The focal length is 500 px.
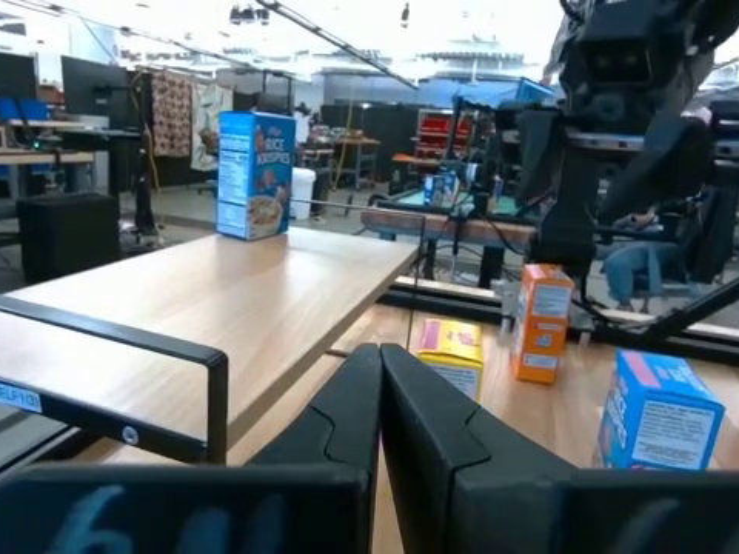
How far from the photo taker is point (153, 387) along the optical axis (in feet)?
0.67

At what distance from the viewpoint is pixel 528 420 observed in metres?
0.50

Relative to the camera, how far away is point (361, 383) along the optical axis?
8.3 cm

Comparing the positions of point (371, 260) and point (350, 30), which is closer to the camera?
point (371, 260)

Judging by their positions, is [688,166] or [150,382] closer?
[150,382]

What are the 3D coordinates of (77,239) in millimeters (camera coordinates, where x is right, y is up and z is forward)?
(-1864, 242, 3064)

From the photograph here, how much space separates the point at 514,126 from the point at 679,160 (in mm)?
123

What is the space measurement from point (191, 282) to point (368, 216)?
1588 millimetres

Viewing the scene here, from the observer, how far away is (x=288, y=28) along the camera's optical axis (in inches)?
170.73

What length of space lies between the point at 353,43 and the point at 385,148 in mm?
940

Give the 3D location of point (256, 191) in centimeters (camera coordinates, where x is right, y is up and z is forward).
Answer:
(-11.0, 8.3, 47.8)

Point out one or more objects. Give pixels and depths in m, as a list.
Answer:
- blue box (256, 174): 0.472 m

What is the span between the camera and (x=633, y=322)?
2.442 ft

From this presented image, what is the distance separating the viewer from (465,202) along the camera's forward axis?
1907 millimetres

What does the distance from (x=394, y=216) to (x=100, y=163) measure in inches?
113.69

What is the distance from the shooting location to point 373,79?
4481mm

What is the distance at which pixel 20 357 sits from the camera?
0.21m

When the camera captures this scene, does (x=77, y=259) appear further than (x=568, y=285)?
Yes
